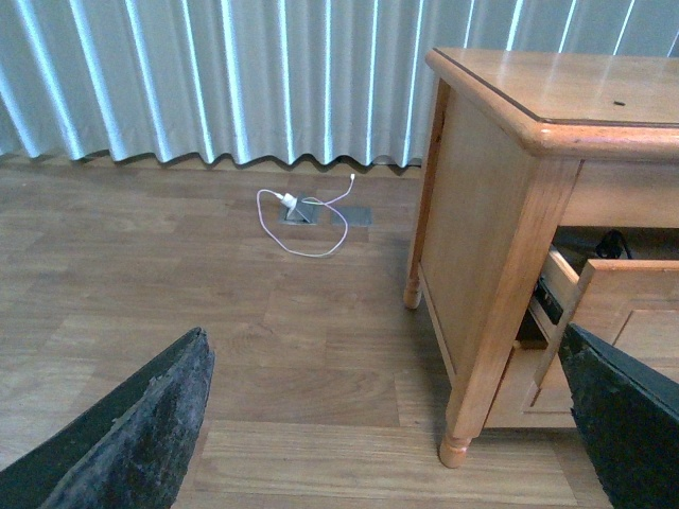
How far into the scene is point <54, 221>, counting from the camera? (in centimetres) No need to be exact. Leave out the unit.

133

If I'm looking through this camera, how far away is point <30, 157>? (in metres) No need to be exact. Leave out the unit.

1.69

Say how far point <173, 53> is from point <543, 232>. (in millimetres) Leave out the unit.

1479

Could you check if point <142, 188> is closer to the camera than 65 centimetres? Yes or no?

no

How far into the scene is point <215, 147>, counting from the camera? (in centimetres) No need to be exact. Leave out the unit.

169

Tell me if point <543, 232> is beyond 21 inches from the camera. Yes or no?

no

